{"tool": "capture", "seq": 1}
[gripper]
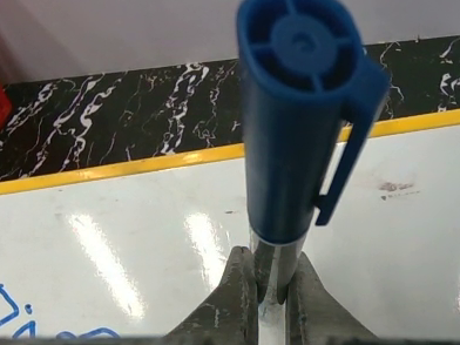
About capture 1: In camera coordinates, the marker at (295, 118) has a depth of 5.1cm.
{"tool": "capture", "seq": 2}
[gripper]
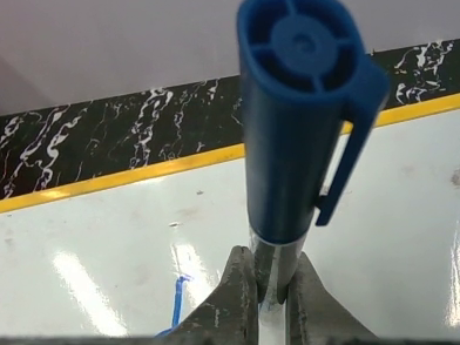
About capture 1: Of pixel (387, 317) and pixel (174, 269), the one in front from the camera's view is pixel (387, 317).
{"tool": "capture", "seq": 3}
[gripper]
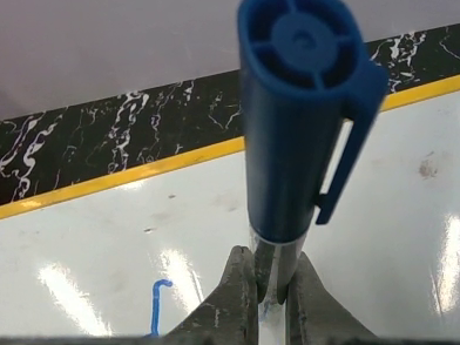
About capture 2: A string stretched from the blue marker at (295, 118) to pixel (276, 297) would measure 8.2cm.
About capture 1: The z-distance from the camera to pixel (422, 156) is 17.0cm.
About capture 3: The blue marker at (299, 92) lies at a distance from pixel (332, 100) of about 0.4cm.
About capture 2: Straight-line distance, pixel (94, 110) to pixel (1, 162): 14.0cm.
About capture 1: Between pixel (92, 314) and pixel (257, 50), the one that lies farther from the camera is pixel (92, 314).
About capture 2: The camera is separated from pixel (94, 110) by 67.4cm.
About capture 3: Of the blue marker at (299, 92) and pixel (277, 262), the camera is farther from pixel (277, 262).
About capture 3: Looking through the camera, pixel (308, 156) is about 5.7cm away.
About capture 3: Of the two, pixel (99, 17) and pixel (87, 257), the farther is pixel (99, 17).
